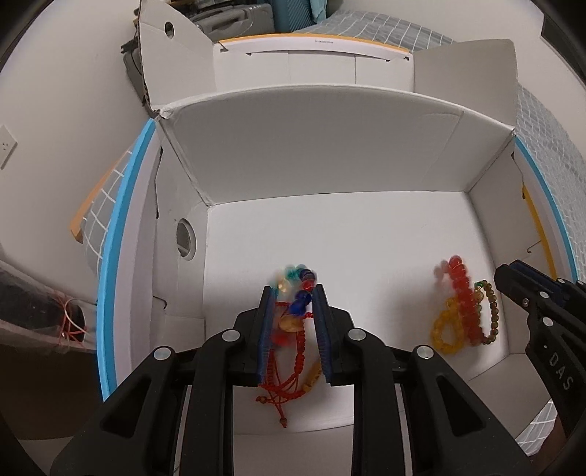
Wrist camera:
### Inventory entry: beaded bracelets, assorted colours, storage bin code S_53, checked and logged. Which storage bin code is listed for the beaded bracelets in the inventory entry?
Bin code S_53

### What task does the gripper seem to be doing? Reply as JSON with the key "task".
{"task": "picking up or placing beaded jewellery in a box"}

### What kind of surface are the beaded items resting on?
They are resting on the flat white bottom of an open box.

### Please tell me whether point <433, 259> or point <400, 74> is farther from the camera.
point <400, 74>

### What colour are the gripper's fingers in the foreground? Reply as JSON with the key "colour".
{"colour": "black"}

